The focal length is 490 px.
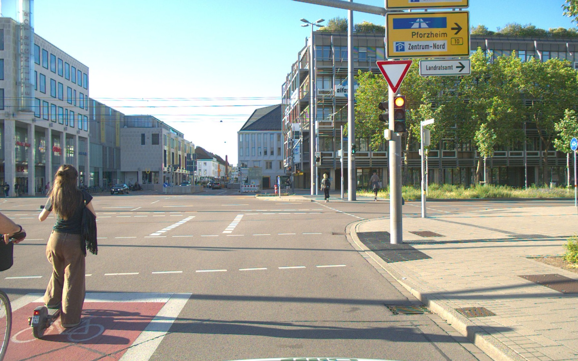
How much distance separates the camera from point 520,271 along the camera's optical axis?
7.45 meters

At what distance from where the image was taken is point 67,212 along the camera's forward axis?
493 cm

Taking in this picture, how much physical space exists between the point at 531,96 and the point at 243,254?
2280 inches

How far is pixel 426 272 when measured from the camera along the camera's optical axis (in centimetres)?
780

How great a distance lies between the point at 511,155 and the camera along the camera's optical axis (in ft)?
227

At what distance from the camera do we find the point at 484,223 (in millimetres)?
15083

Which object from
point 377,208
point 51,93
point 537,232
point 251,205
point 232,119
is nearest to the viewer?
point 537,232

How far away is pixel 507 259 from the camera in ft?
28.3

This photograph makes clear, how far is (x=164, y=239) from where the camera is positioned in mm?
12000

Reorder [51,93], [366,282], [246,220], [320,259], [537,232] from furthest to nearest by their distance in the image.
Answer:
[51,93], [246,220], [537,232], [320,259], [366,282]

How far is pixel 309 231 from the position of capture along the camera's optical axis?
13898 millimetres

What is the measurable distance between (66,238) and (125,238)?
24.4 feet

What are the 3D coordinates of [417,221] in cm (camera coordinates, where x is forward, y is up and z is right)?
(1657, -142, 421)

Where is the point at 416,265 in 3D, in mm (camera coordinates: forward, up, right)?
(8394, -1451, 2118)

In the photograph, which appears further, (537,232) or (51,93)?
(51,93)

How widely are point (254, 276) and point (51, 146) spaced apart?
2850 inches

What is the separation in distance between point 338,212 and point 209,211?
584 centimetres

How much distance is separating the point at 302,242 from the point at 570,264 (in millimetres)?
5537

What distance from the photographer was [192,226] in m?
15.1

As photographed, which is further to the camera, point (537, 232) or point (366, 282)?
point (537, 232)

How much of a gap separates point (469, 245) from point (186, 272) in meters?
6.08

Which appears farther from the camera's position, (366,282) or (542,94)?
(542,94)

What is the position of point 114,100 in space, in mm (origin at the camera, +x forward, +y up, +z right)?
(33092, 4977, -12178)
